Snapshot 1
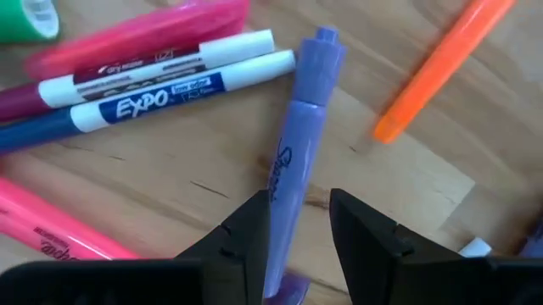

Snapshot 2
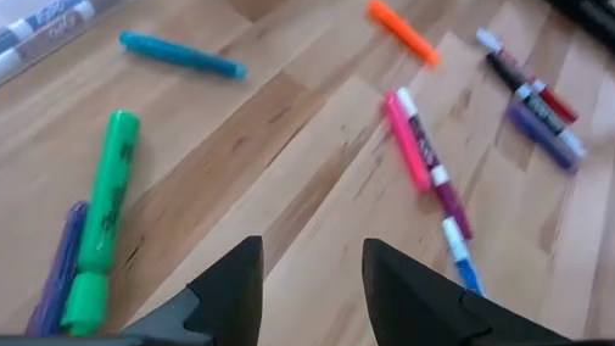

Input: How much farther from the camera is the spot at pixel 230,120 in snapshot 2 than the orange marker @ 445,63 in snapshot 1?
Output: 15.9 cm
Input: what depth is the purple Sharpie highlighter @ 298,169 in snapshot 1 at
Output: roughly 11.6 cm
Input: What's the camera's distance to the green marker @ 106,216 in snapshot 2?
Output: roughly 20.1 cm
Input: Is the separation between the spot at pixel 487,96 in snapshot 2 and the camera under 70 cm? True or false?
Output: true
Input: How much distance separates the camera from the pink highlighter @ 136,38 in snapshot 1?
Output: roughly 10.2 cm
